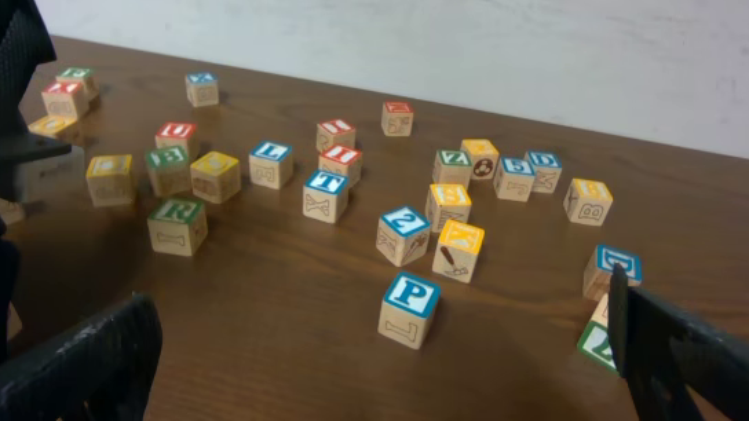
**With 300 mm more along my pointing direction, would I still be short of the cube at pixel (410, 297)?**
No.

**how much to nudge the hand left or right for the cube at pixel (410, 297)
[mm]**
17 mm to the right.

